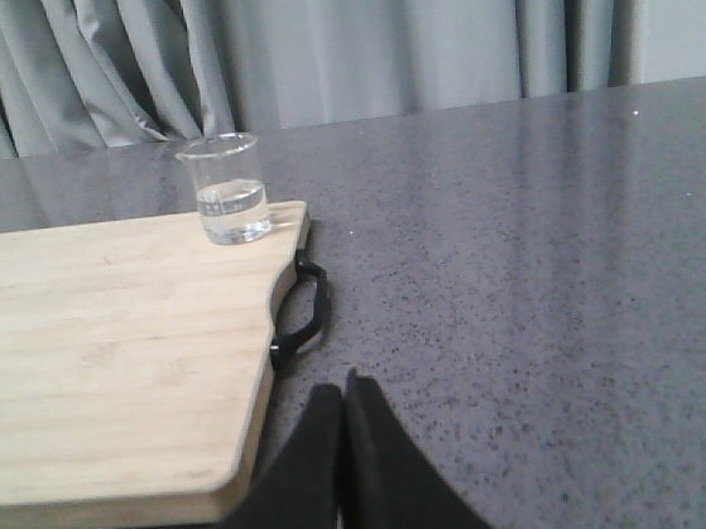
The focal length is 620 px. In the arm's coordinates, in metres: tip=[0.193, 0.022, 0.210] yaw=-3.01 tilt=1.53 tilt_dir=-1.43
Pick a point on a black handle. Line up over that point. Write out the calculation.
Black handle: at (298, 316)
Going straight down, the gripper lands: below the image
Error right in the image ≈ -0.041 m
Error up in the image ≈ 0.206 m
Image right, in the arm's axes = (cos(yaw), sin(yaw)) = (cos(-3.01), sin(-3.01)) = (-0.991, -0.131)
Image up, in the arm's axes = (-sin(yaw), cos(yaw)) = (0.131, -0.991)
Move = error right × image right + error up × image up = -0.041 × (-0.991, -0.131) + 0.206 × (0.131, -0.991) = (0.068, -0.199) m
Goal = tip + move = (0.193, 0.022) + (0.068, -0.199) = (0.261, -0.177) m
Length of the move = √(0.068² + (-0.199)²) = 0.210 m
Lined up before the move (within 0.02 m)? 0.210 ≥ 0.02, so no
